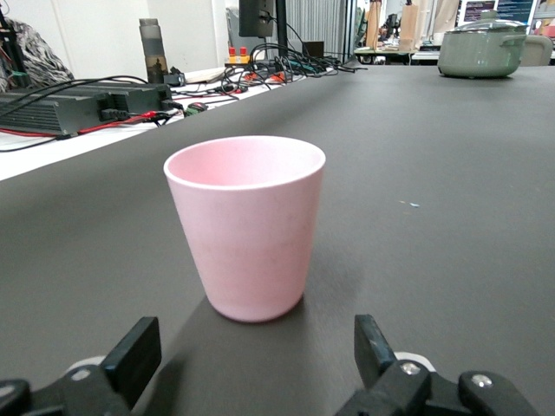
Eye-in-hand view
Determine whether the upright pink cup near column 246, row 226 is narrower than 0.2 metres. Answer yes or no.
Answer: Yes
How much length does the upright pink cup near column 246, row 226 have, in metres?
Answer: 0.099 metres
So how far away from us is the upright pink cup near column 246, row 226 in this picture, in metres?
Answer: 0.137 metres
